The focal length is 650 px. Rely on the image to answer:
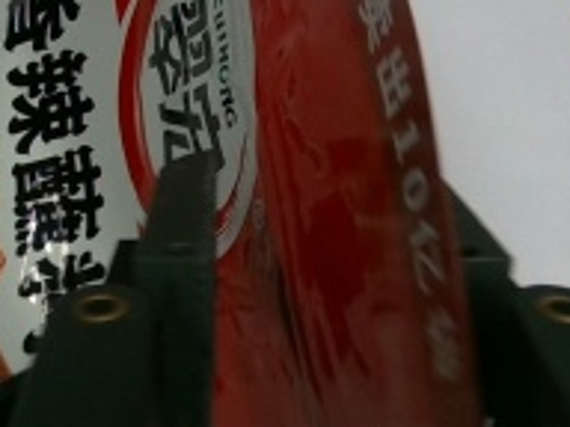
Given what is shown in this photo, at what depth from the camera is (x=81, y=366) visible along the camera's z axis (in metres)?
0.061

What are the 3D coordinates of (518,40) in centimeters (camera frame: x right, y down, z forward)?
(13.1, -9.9, 36.9)

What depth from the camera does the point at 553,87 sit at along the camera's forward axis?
0.369 m

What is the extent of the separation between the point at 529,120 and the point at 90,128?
26.2 cm

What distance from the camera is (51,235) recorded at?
0.169 meters

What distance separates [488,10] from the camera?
0.366 m

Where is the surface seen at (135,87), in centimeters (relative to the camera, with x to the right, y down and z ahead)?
(-3.8, -3.2, 16.1)

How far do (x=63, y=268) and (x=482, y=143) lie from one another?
0.779 ft

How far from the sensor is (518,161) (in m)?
0.342

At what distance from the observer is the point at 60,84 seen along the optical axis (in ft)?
0.571

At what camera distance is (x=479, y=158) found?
33.3 centimetres

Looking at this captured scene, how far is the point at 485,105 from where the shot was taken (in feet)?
1.131

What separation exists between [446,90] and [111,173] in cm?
22.3

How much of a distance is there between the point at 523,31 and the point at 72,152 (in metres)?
0.294

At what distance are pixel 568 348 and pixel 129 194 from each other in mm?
117

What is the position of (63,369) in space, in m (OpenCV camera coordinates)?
(-0.021, 0.015, 0.060)

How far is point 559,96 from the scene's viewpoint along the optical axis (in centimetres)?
36.8
